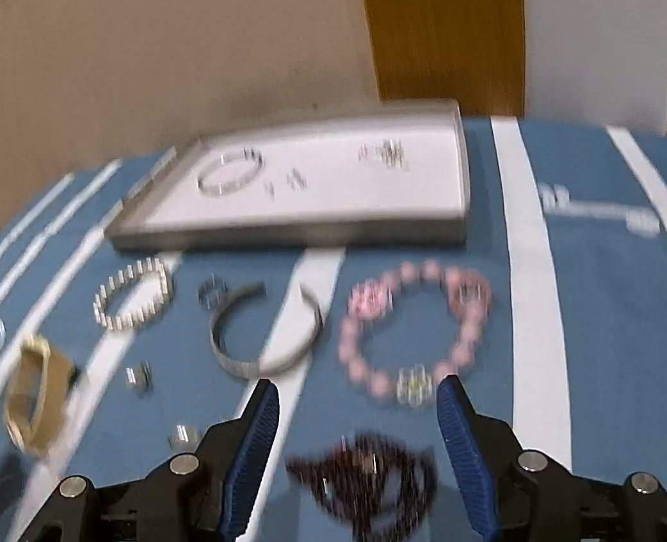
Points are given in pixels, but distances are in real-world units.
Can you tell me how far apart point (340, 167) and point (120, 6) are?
40.4 centimetres

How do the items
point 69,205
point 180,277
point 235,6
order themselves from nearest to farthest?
1. point 180,277
2. point 235,6
3. point 69,205

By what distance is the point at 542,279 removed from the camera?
210 mm

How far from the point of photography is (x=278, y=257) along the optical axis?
271mm

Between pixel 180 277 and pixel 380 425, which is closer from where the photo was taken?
pixel 380 425

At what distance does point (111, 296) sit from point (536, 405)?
0.302 metres

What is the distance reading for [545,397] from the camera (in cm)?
16.0

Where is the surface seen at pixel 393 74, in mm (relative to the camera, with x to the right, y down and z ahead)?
(62, -215, 392)

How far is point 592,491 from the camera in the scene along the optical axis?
62 millimetres

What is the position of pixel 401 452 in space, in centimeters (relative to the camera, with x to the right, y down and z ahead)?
(2.8, 7.6, 15.2)

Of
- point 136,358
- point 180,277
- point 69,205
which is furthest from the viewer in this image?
point 69,205

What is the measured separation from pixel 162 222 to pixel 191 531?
32.8 cm

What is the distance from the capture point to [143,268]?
0.960 ft

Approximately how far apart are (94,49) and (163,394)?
533 mm

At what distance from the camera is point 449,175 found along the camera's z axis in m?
0.304

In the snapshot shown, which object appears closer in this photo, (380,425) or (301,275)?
(380,425)

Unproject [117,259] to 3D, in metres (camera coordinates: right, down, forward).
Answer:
(-0.196, -0.012, 0.321)

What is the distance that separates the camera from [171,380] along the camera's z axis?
0.213 meters

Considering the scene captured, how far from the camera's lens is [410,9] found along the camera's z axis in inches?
13.12

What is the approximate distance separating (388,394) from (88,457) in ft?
0.589

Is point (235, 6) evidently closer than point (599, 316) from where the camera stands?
No

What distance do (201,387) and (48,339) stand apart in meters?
0.177

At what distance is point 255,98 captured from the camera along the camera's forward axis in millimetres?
468
